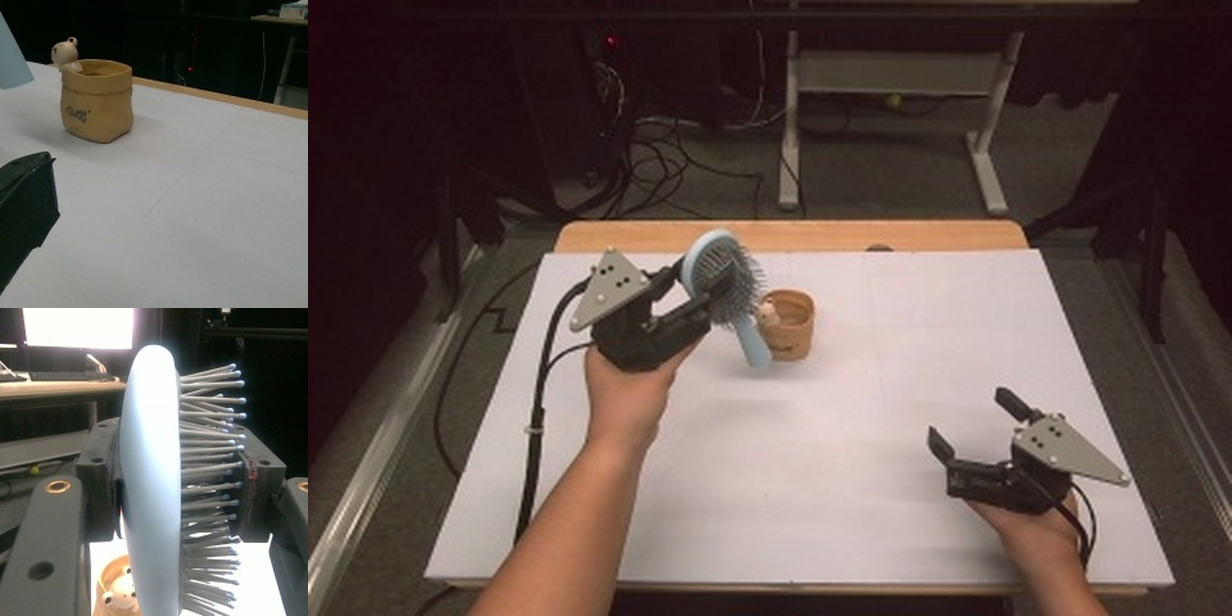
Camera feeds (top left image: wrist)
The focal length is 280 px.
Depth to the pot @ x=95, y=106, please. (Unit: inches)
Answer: Somewhere near 11.6 in.
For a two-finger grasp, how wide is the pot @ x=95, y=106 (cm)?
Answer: It measures about 7.9 cm.
